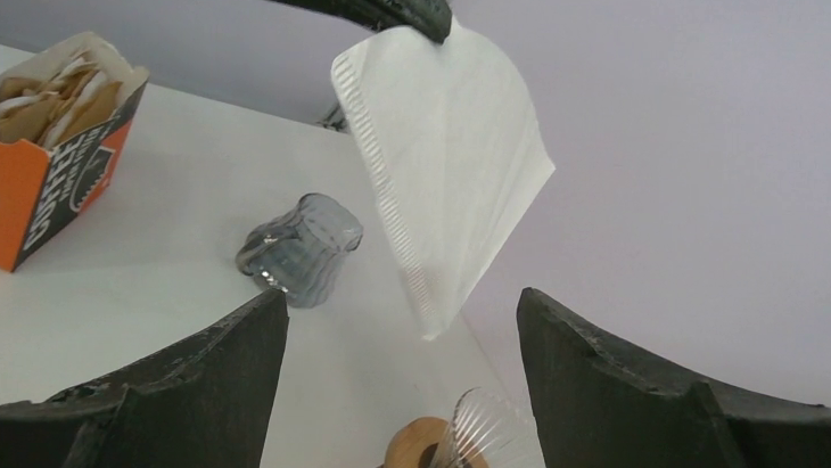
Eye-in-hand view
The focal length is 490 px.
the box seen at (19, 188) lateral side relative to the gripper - left
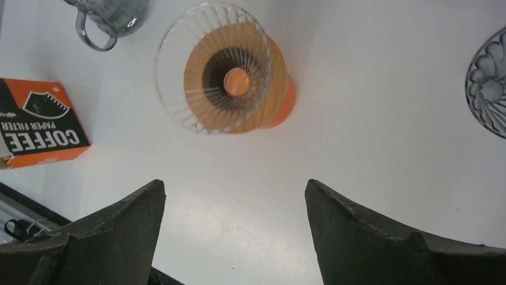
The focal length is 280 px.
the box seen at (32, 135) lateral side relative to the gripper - left
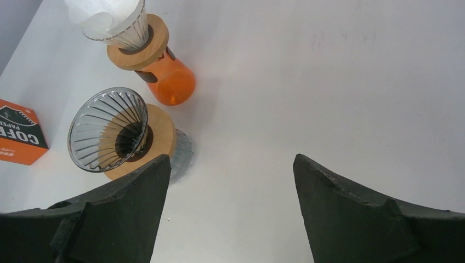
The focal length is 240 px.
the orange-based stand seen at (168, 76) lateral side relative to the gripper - left
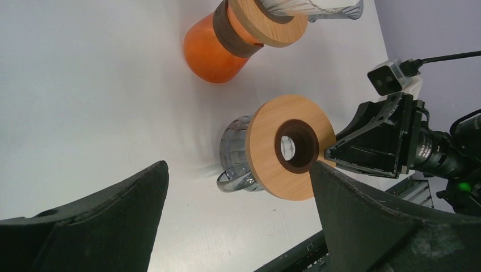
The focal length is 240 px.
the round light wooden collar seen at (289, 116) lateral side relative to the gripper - right
